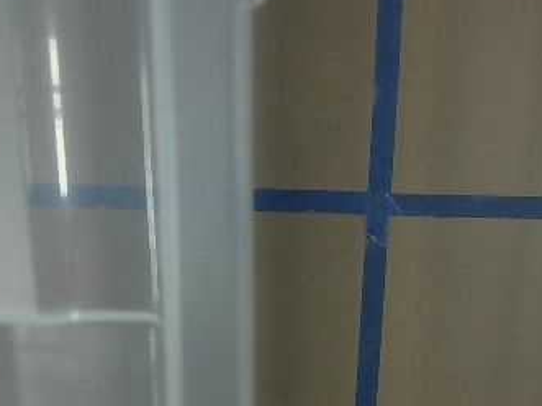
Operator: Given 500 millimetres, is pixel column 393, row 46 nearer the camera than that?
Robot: yes
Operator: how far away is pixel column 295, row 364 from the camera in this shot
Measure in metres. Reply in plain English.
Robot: Along the camera's viewing axis, pixel column 295, row 364 is 0.341 metres out.
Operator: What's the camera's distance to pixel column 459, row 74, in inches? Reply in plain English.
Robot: From the viewpoint of this photo, pixel column 459, row 74 is 12.0 inches away.
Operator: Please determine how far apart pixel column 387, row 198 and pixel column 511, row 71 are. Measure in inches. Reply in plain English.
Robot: Going straight from pixel column 387, row 198 to pixel column 511, row 71 covers 2.9 inches.
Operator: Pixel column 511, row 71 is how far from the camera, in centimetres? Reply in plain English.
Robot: From where the picture was taken, pixel column 511, row 71 is about 30.3 centimetres away.
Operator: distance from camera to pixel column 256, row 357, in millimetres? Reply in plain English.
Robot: Measured from the camera, pixel column 256, row 357 is 341 millimetres away.
